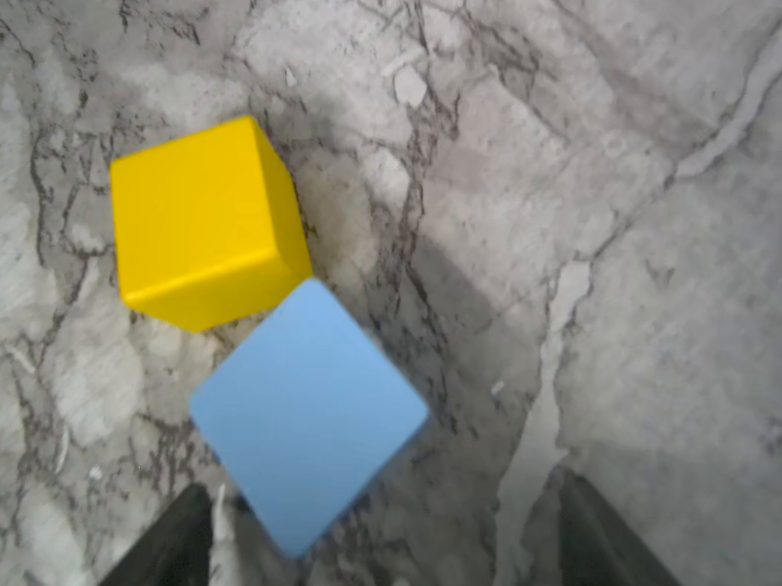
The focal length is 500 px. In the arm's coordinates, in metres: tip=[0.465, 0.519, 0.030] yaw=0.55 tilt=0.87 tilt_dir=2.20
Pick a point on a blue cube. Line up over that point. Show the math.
Blue cube: pixel (307, 408)
Spot straight below the gripper: (394, 510)
Error right in the image ≈ -0.011 m
Error up in the image ≈ 0.016 m
Image right, in the arm's axes = (cos(yaw), sin(yaw)) = (cos(0.55), sin(0.55)) = (0.853, 0.523)
Image up, in the arm's axes = (-sin(yaw), cos(yaw)) = (-0.523, 0.853)
Move = error right × image right + error up × image up = -0.011 × (0.853, 0.523) + 0.016 × (-0.523, 0.853) = (-0.018, 0.008) m
New position = tip + move = (0.465, 0.519) + (-0.018, 0.008) = (0.447, 0.527) m
Length of the move = √((-0.018)² + 0.008²) = 0.01970 m
Lined up already (within 0.02 m)? 0.01970 < 0.02, so yes
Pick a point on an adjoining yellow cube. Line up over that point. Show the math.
Adjoining yellow cube: pixel (212, 255)
Spot straight below the gripper: (394, 510)
Error right in the image ≈ -0.031 m
Error up in the image ≈ 0.041 m
Image right, in the arm's axes = (cos(yaw), sin(yaw)) = (cos(0.55), sin(0.55)) = (0.853, 0.523)
Image up, in the arm's axes = (-sin(yaw), cos(yaw)) = (-0.523, 0.853)
Move = error right × image right + error up × image up = -0.031 × (0.853, 0.523) + 0.041 × (-0.523, 0.853) = (-0.048, 0.019) m
New position = tip + move = (0.465, 0.519) + (-0.048, 0.019) = (0.417, 0.538) m
Length of the move = √((-0.048)² + 0.019²) = 0.052 m
Lined up already (within 0.02 m)? 0.052 ≥ 0.02, so no
